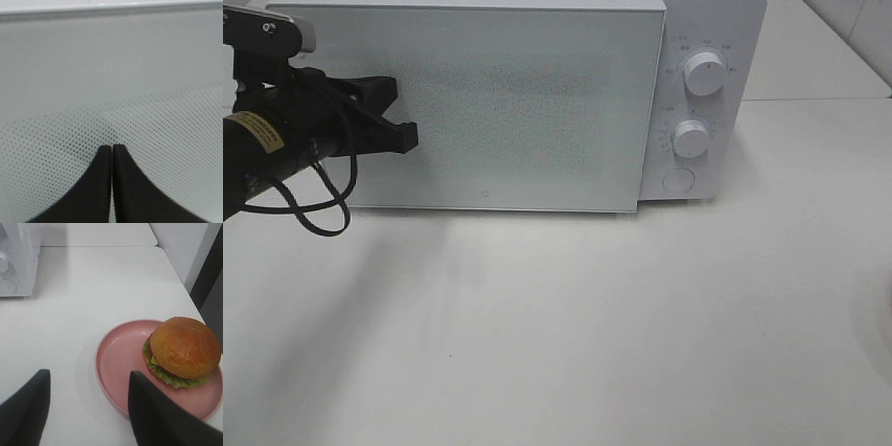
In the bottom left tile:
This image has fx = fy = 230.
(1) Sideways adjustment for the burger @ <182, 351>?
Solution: right 13.3 centimeters
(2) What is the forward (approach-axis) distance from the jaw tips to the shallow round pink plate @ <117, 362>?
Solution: 25.5 centimeters
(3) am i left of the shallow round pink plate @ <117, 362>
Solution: yes
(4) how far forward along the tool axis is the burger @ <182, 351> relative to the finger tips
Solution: 19.4 centimeters
